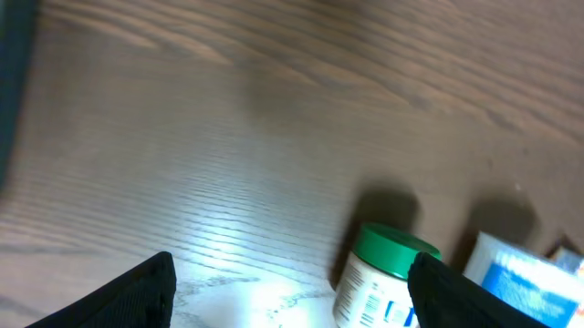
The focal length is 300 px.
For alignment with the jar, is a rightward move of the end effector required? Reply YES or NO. YES.
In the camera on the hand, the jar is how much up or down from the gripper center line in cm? The jar is 11.7 cm down.
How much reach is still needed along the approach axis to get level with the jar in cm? Looks like 7.8 cm.
